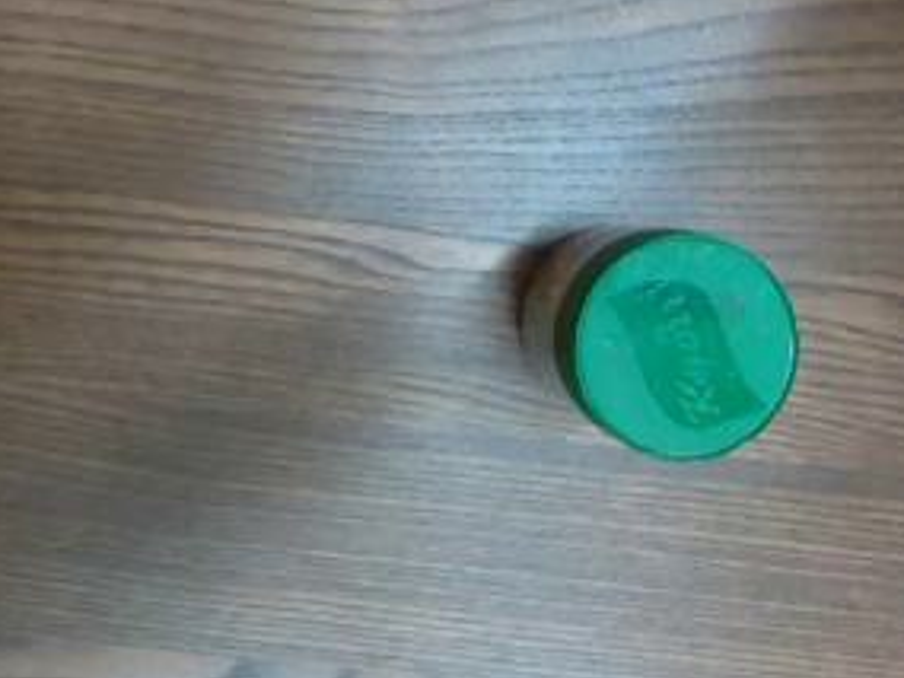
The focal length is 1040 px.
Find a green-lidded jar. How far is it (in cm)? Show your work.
Pixel: (660, 326)
Edge pixels: (660, 230), (660, 456)
Size in pixels = 456 − 230 = 226 px
Real size ≈ 6.4 cm
Depth = focal length × real size / size in pixels = 1040 × 6.4 / 226 = 29.5 cm
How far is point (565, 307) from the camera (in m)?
0.308
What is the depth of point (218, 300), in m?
0.369
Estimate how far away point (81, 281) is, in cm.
36.6
